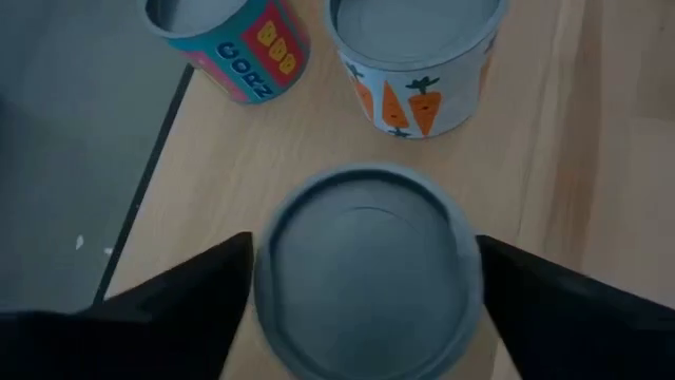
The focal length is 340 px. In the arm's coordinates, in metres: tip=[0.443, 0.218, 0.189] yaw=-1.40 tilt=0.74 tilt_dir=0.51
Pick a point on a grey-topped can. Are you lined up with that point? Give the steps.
Grey-topped can: pixel (367, 268)
Where the gripper would land if lowered straight down: (371, 252)
Error right in the picture ≈ 0.001 m
Error up in the picture ≈ -0.006 m
Picture right, in the arm's axes = (cos(yaw), sin(yaw)) = (cos(-1.40), sin(-1.40)) = (0.170, -0.985)
Picture up, in the arm's axes = (-sin(yaw), cos(yaw)) = (0.985, 0.170)
Move = error right * picture right + error up * picture up = 0.001 * (0.170, -0.985) + (-0.006) * (0.985, 0.170) = (-0.006, -0.002) m
New position = tip + move = (0.443, 0.218) + (-0.006, -0.002) = (0.437, 0.216) m
Length of the move = sqrt((-0.006)^2 + (-0.002)^2) = 0.006 m
Lined up (within 0.02 m)? 0.006 < 0.02, so yes
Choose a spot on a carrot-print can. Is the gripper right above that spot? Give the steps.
Carrot-print can: pixel (419, 58)
Where the gripper would land if lowered straight down: (371, 252)
Error right in the picture ≈ 0.021 m
Error up in the picture ≈ 0.063 m
Picture right, in the arm's axes = (cos(yaw), sin(yaw)) = (cos(-1.40), sin(-1.40)) = (0.170, -0.985)
Picture up, in the arm's axes = (-sin(yaw), cos(yaw)) = (0.985, 0.170)
Move = error right * picture right + error up * picture up = 0.021 * (0.170, -0.985) + 0.063 * (0.985, 0.170) = (0.066, -0.010) m
New position = tip + move = (0.443, 0.218) + (0.066, -0.010) = (0.509, 0.208) m
Length of the move = sqrt(0.066^2 + (-0.010)^2) = 0.067 m
Lined up (within 0.02 m)? 0.067 >= 0.02, so no
